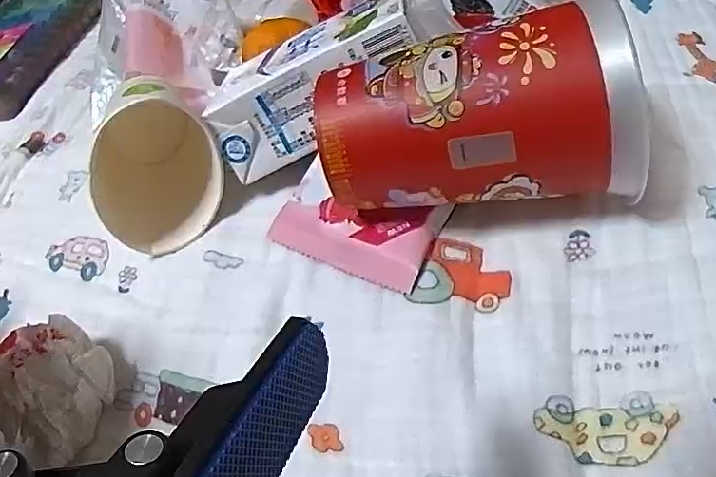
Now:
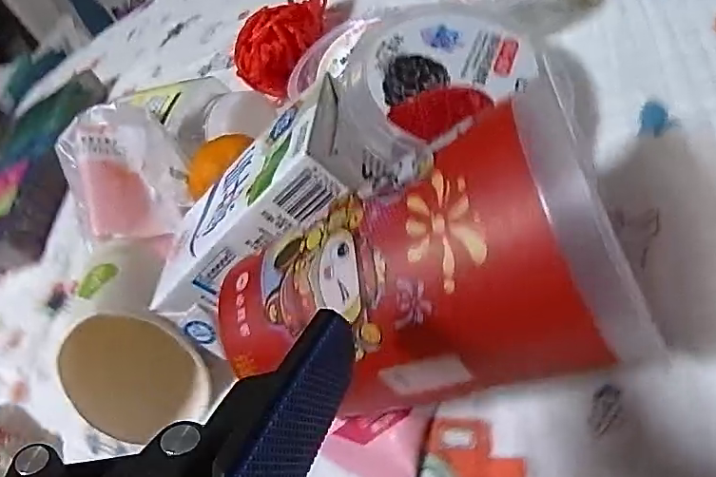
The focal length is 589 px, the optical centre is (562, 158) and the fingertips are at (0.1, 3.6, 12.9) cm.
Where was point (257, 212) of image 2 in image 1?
[343, 49]
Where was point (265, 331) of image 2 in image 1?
[363, 101]
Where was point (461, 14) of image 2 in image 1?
out of view
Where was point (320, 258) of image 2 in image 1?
[426, 59]
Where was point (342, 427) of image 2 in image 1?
[360, 230]
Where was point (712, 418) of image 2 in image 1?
[657, 259]
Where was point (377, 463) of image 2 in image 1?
[384, 263]
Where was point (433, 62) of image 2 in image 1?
out of view
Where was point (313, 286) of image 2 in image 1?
[417, 73]
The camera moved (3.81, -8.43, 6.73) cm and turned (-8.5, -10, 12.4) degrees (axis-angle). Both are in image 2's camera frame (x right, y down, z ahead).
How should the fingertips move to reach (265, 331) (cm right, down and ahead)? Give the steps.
Same point in image 1: (363, 101)
Lens distortion: too large to triangulate
Estimated depth ~ 13.7 cm
Right of the camera ~ -7.9 cm
Down from the camera ~ 4.6 cm
Offset = (right, down, depth) - fingertips = (-7.9, 4.6, 13.7) - (0.1, 3.6, 12.9) = (-8.0, 1.0, 0.8) cm
Between the fingers? no
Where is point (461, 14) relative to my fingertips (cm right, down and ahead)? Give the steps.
Same point in image 1: out of view, so can't triangulate
Estimated depth ~ 25.2 cm
Right of the camera ~ -4.4 cm
Down from the camera ~ -6.4 cm
Offset = (right, down, depth) - fingertips = (-4.4, -6.4, 25.2) - (0.1, 3.6, 12.9) = (-4.5, -10.0, 12.3) cm
Between the fingers? no
